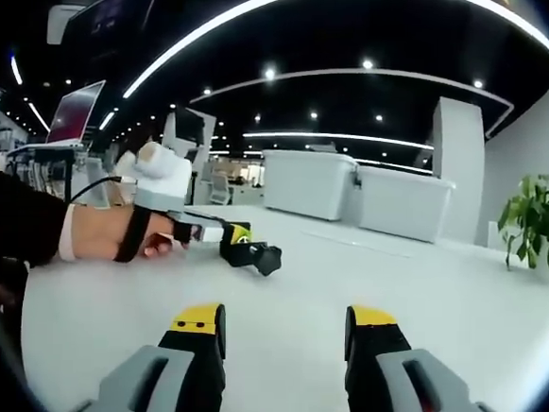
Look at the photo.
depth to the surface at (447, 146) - 186 cm.
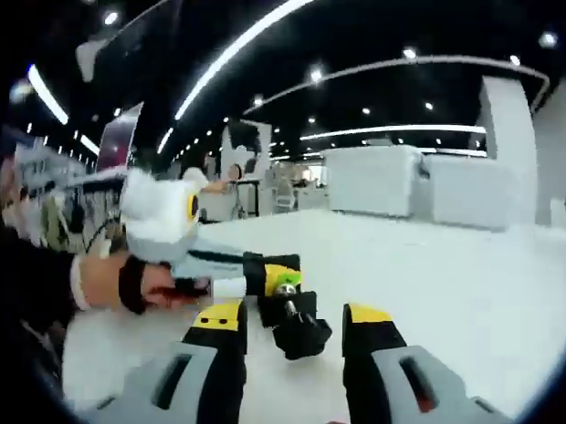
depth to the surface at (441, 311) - 13 cm.
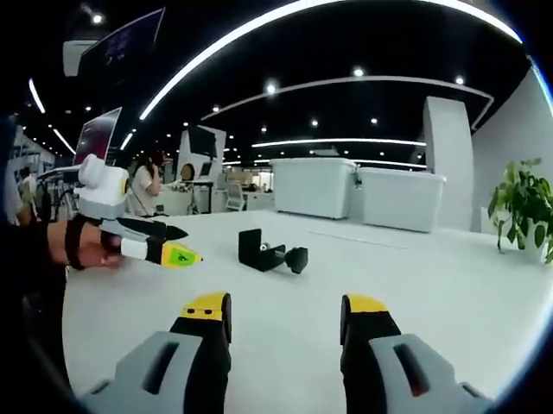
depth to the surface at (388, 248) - 39 cm.
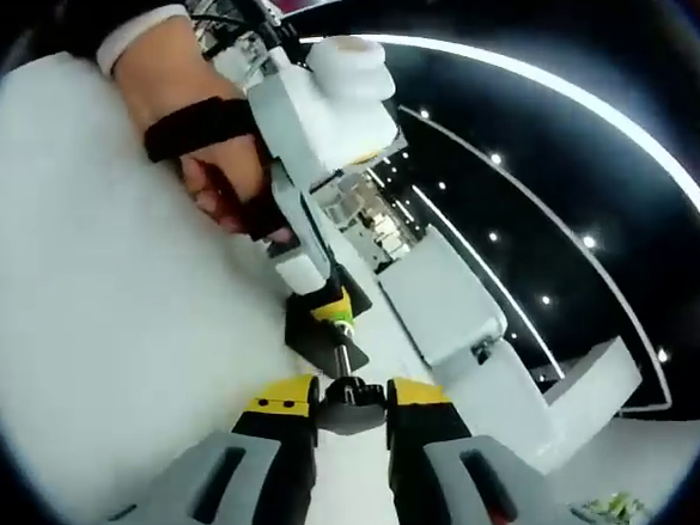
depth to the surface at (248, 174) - 12 cm.
